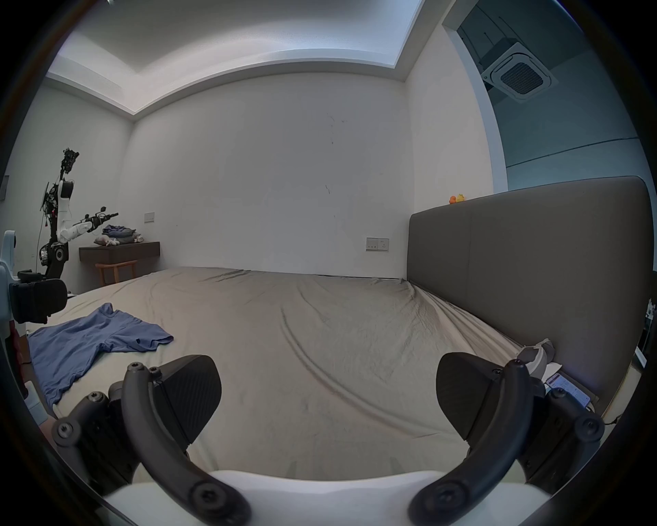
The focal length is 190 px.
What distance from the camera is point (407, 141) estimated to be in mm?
1312

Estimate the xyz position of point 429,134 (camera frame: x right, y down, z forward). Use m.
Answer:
(0.696, -0.882, 1.025)

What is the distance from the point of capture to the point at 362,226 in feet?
4.630

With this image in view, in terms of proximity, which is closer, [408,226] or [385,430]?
[385,430]

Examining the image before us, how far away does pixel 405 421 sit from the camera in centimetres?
24.0

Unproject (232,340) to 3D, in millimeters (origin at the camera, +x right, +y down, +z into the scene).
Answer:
(-272, 218, 479)

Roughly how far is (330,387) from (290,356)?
0.145m

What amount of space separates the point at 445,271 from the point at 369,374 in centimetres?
74.1

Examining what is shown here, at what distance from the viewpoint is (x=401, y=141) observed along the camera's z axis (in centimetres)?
131.4

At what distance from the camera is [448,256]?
85.7 cm

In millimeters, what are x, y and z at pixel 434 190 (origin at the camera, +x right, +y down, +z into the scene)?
(675, -467, 1070)

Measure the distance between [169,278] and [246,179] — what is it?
93.3cm

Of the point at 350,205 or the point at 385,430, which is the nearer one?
the point at 385,430

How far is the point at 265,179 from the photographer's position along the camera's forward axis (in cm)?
135.4

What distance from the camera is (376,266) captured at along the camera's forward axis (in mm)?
1449

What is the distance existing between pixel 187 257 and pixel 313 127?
153.2 centimetres

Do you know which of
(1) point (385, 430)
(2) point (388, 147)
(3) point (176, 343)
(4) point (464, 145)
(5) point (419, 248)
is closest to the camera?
(1) point (385, 430)

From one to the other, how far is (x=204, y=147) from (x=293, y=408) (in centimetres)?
192.6

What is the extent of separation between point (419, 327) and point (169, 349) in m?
0.773

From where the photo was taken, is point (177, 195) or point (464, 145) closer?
point (464, 145)

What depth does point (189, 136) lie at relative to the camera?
125.7 cm

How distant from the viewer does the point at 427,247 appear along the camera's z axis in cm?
107.4

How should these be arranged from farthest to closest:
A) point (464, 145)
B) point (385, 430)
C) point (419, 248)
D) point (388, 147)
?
1. point (388, 147)
2. point (419, 248)
3. point (464, 145)
4. point (385, 430)
